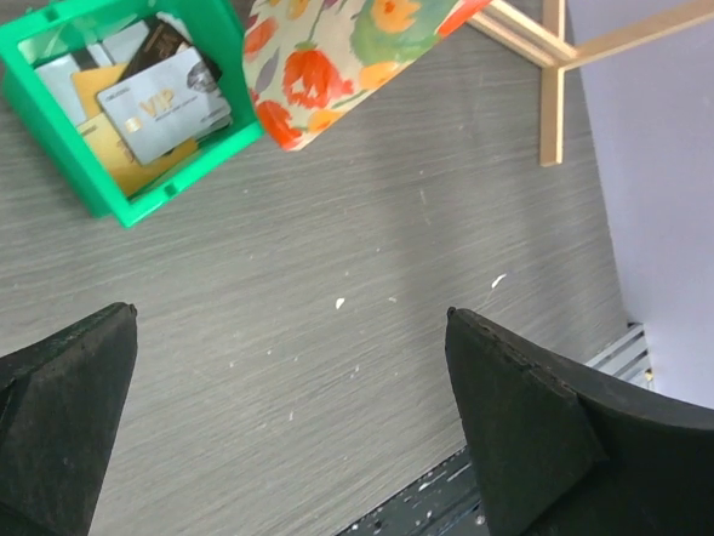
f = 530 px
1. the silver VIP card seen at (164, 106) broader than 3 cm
Yes
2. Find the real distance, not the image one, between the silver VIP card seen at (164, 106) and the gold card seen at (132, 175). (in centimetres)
5.5 cm
